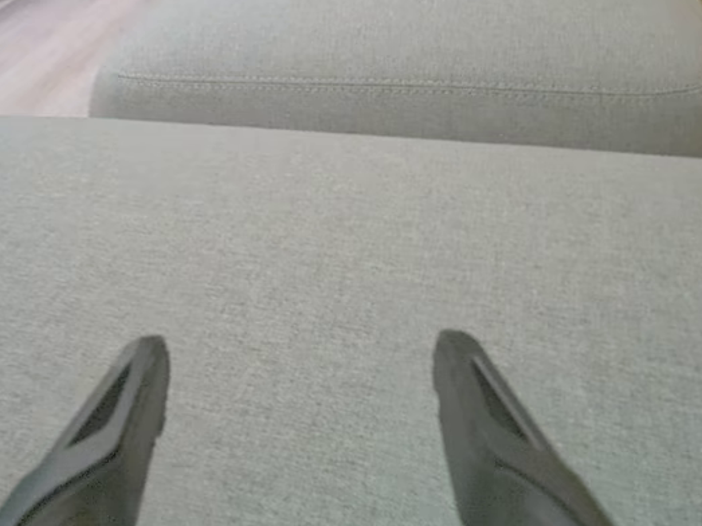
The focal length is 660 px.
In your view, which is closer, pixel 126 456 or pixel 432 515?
pixel 126 456

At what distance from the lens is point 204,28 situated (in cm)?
59.8

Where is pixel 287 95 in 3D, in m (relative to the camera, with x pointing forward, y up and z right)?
(0.549, 0.137, -0.053)

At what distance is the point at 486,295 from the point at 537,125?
0.994ft

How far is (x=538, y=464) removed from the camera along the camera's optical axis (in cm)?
8.0

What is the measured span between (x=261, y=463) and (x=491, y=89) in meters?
0.40

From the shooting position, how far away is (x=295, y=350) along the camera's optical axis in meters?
0.23

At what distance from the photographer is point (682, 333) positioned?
23.8 cm

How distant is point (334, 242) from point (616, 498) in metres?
0.15

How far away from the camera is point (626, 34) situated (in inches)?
21.57

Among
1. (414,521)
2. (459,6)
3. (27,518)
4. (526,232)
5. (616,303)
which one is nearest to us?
(27,518)

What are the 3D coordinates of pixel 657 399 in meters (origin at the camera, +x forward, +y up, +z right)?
(0.214, -0.043, 0.096)

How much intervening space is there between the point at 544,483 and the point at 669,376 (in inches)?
6.53

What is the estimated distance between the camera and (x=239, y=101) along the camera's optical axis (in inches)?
21.94

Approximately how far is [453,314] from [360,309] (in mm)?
34

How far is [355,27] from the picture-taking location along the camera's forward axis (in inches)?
22.47

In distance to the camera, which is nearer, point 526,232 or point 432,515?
point 432,515

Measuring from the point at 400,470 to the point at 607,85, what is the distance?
16.25 inches

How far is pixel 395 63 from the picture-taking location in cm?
54.1

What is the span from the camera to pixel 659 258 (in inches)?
10.80

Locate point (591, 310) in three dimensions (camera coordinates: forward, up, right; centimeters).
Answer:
(24.8, -1.8, 8.7)

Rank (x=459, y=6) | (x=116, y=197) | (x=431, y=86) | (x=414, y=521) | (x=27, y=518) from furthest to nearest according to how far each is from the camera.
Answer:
(x=459, y=6) → (x=431, y=86) → (x=116, y=197) → (x=414, y=521) → (x=27, y=518)

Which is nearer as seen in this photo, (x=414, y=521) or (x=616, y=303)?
(x=414, y=521)
